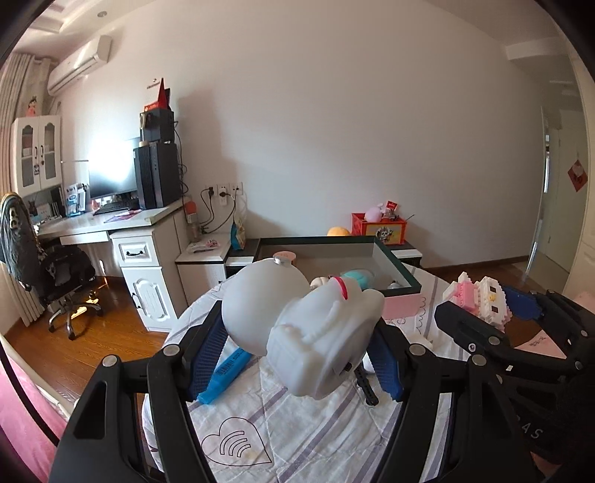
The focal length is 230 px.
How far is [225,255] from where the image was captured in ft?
4.182

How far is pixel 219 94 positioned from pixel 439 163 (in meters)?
1.689

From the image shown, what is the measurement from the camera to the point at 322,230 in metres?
1.585

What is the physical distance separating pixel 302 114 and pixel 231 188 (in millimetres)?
672

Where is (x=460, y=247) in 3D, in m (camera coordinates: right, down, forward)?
(1.571, 0.027, 1.712)

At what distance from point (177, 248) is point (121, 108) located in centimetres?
125.0

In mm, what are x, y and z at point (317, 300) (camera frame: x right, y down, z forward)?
(9, 21, 83)

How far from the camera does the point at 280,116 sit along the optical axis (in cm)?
130.4

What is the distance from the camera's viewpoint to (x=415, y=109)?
1.298 m

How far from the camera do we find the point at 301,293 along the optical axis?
9.2 centimetres

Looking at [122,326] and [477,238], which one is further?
[477,238]

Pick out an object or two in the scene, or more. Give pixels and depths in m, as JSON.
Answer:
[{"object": "striped white bedcover", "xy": [316, 438], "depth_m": 0.167}, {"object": "red collar", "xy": [342, 287], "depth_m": 0.086}]

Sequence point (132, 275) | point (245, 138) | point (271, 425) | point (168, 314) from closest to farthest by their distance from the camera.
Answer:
point (271, 425) → point (132, 275) → point (168, 314) → point (245, 138)

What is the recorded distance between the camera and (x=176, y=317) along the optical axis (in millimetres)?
1163

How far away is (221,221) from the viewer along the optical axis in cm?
150.4

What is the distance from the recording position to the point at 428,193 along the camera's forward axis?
1.525m

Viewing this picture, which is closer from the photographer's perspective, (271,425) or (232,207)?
(271,425)

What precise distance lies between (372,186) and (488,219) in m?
1.384
